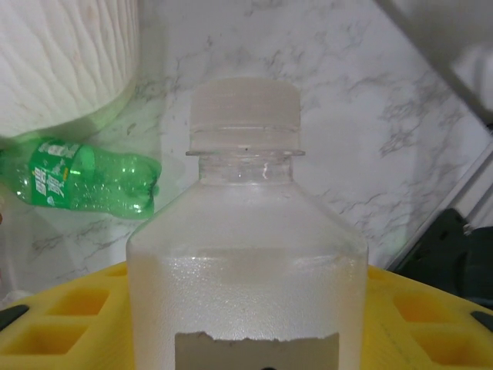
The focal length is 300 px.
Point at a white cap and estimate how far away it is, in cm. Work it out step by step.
Pixel: (242, 113)
Endpoints: (244, 78), (245, 149)
Apparent size = √((245 − 244)² + (149 − 78)²) = 71 px
True size ≈ 1.6 cm
Distance = focal length × true size ÷ apparent size = 300 × 1.6 ÷ 71 = 6.8 cm
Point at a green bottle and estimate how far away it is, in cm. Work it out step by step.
Pixel: (50, 173)
Endpoints: (73, 210), (82, 145)
Apparent size = √((82 − 73)² + (210 − 145)²) = 66 px
True size ≈ 5.7 cm
Distance = focal length × true size ÷ apparent size = 300 × 5.7 ÷ 66 = 25.9 cm
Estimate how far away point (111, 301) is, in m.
0.066
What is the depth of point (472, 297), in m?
0.259
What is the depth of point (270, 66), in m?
0.390
